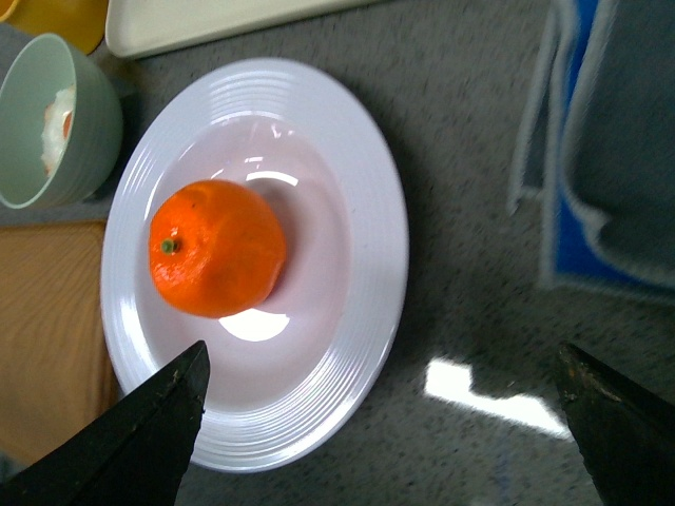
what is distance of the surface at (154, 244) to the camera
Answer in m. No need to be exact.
0.21 m.
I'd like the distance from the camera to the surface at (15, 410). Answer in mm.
Roughly 373 mm from the viewpoint.
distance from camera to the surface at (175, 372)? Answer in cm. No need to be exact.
Close to 9 cm.
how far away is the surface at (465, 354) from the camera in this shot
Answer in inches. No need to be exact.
Depth: 8 in.
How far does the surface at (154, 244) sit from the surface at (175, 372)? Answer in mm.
Just about 144 mm.
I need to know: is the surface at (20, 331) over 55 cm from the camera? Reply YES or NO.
NO
